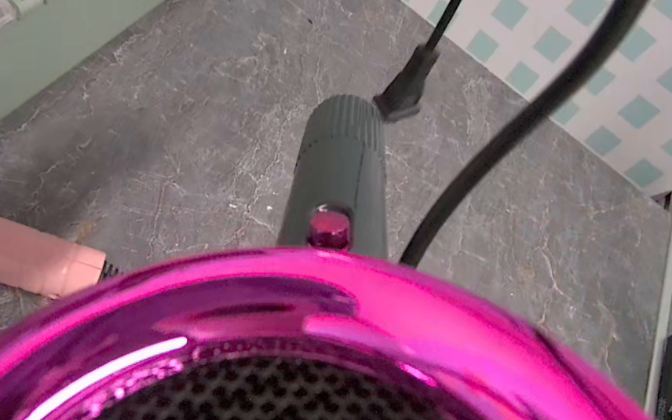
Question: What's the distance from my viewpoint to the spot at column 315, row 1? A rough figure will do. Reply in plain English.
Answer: From the lens, the spot at column 315, row 1 is about 58 centimeters away.

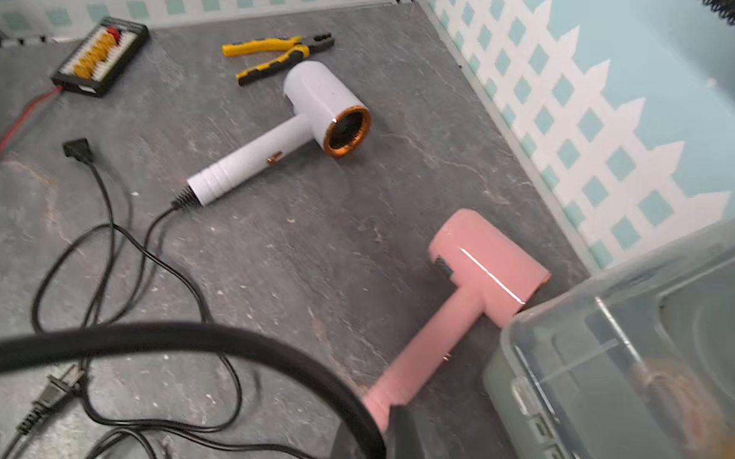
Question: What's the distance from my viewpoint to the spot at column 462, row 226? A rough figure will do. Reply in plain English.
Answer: From the lens, the spot at column 462, row 226 is about 44 centimeters away.

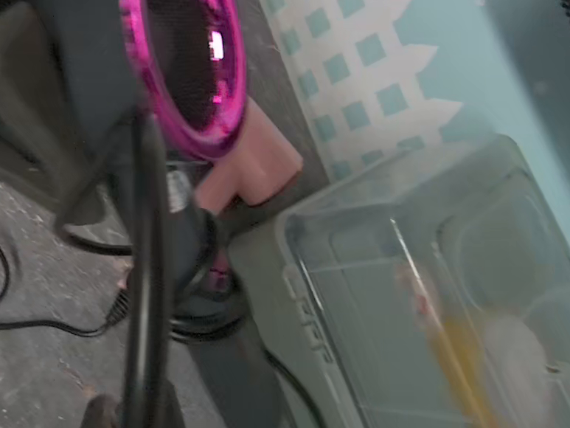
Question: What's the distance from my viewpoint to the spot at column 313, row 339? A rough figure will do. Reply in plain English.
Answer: From the lens, the spot at column 313, row 339 is about 46 centimeters away.

